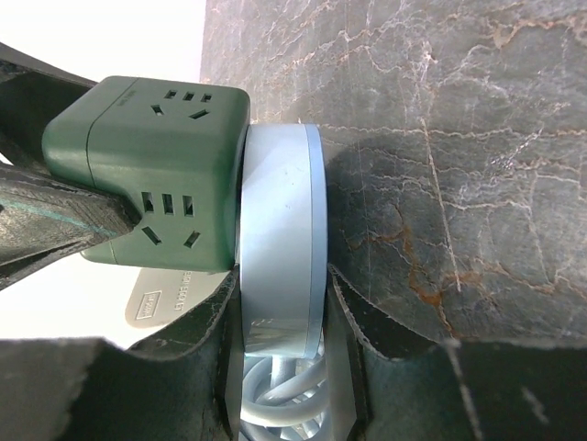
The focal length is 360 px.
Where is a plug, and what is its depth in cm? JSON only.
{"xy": [160, 142], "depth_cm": 10.5}
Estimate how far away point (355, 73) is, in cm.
16.4
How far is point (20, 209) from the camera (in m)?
0.10
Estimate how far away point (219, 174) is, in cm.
10.7
